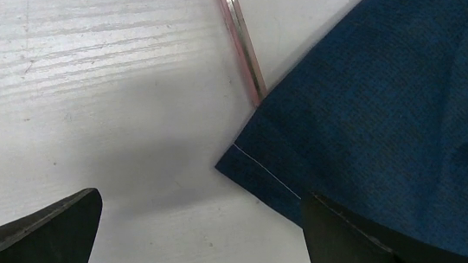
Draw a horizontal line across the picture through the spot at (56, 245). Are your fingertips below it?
No.

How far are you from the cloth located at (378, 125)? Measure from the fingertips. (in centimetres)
11.2 cm, roughly.

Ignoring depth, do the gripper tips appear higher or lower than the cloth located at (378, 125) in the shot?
The gripper tips are lower in the shot.

